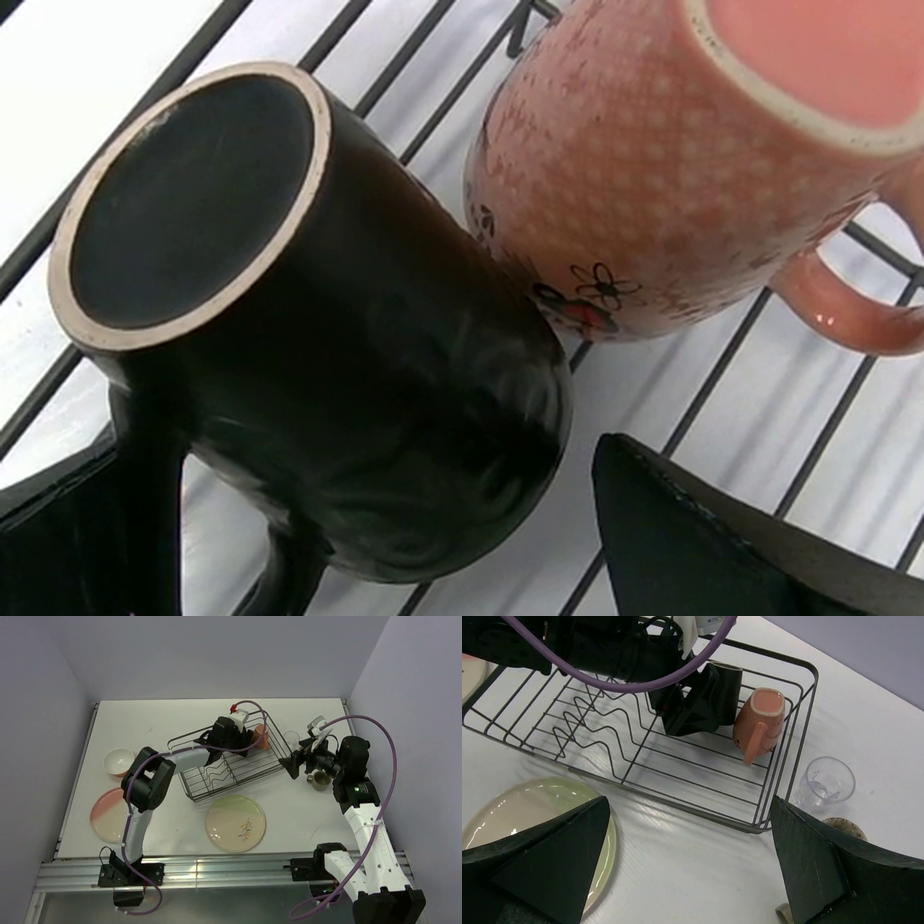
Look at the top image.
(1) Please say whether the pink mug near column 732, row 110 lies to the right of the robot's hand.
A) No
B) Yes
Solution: B)
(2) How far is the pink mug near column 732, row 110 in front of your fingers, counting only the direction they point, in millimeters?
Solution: 9mm
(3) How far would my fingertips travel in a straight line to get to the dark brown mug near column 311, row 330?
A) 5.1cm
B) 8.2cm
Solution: A)
